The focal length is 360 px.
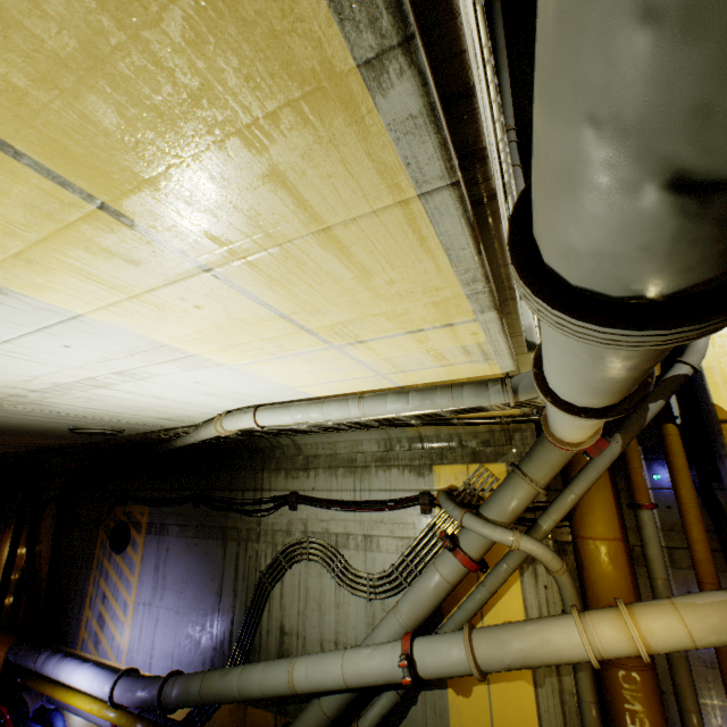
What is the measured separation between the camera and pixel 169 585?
8.96 metres

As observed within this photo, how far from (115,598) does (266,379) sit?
10.3 meters

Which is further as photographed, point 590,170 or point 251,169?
point 251,169

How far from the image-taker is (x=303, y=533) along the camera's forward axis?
7.73 metres

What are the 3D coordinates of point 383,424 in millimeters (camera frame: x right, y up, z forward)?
(317, -968, 5789)

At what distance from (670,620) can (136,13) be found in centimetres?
633

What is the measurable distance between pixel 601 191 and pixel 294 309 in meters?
1.70

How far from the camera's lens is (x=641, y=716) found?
466 centimetres

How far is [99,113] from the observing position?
39.1 inches

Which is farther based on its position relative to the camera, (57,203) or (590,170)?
(57,203)

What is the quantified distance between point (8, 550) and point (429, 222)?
1740 cm

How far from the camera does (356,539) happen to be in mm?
7199

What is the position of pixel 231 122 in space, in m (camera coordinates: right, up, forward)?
(-0.37, 0.68, 1.02)

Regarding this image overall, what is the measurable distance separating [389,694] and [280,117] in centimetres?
755

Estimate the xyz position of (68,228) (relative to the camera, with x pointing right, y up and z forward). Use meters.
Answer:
(-1.17, 0.53, 1.44)

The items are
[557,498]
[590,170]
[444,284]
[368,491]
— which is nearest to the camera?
[590,170]

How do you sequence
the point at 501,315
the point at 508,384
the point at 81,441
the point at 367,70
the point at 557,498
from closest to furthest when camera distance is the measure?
the point at 367,70, the point at 501,315, the point at 508,384, the point at 557,498, the point at 81,441

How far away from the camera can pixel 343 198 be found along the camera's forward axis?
1.30 m

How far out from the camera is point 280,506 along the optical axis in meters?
8.09

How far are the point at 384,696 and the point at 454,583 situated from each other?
6.94 feet

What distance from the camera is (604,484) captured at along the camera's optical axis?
5.50m

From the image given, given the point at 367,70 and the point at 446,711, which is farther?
the point at 446,711

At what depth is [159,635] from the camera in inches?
342
